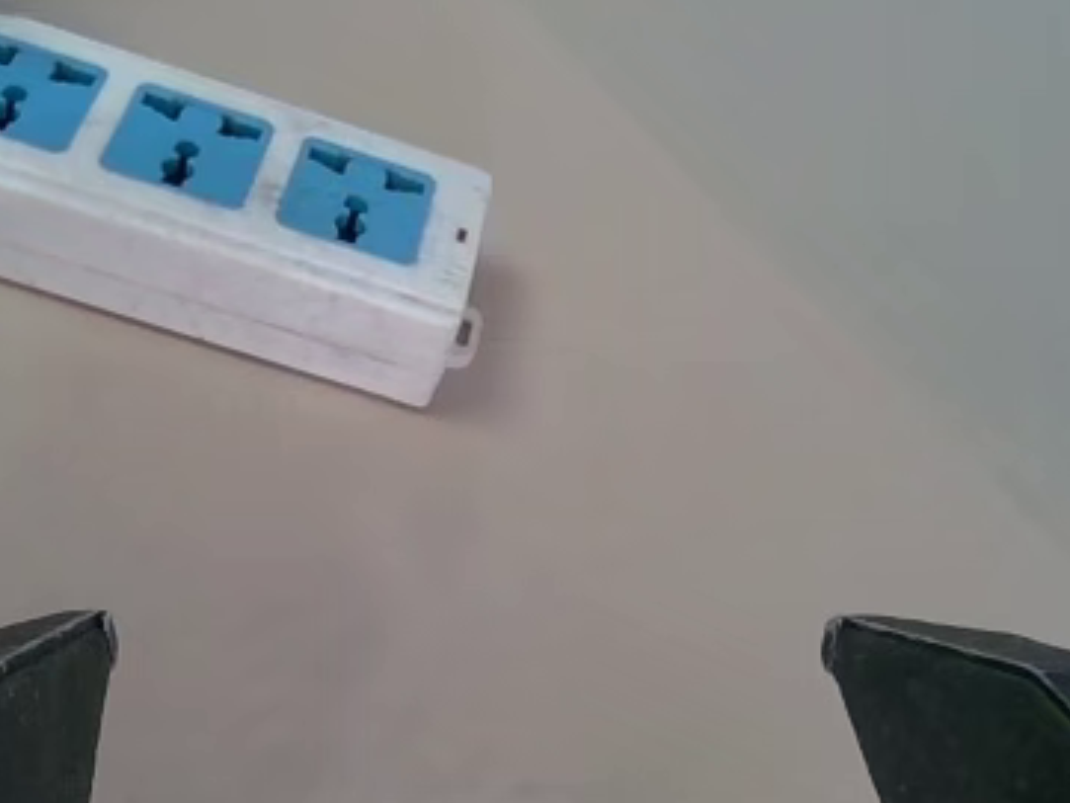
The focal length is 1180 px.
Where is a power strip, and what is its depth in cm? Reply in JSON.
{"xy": [16, 149], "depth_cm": 25.4}
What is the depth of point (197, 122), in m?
0.27
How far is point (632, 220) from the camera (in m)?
0.34
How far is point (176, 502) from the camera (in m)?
0.25
